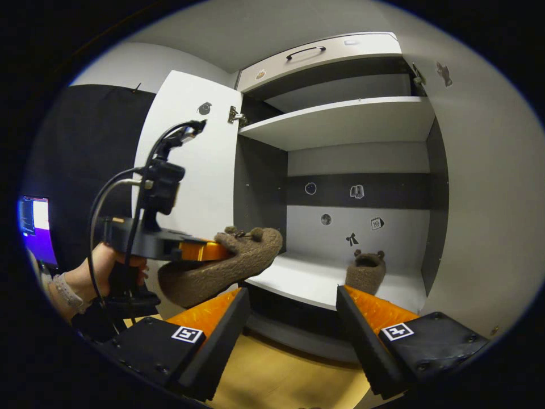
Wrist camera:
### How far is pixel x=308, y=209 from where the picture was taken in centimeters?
Depth: 62.9 cm.

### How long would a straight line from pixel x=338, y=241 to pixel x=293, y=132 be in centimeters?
I get 41.7 cm.

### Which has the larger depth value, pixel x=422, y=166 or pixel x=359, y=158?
Pixel x=359, y=158 is farther.

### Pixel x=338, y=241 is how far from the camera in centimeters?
55.9 cm.

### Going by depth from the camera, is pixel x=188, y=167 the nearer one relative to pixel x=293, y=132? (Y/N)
Y

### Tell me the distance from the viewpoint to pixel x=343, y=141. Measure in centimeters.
It's roughly 51.4 cm from the lens.

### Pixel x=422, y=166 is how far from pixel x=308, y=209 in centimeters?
roughly 42.3 cm

